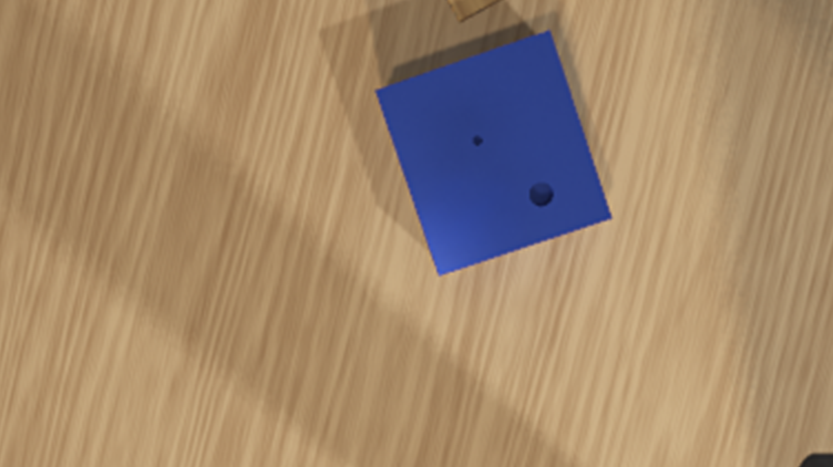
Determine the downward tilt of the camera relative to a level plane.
About 82°.
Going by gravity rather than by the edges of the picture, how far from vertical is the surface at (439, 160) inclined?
About 90°.
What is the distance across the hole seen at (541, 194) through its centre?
About 1.0 centimeters.
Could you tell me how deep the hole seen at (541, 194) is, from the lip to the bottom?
About 1.3 centimeters.
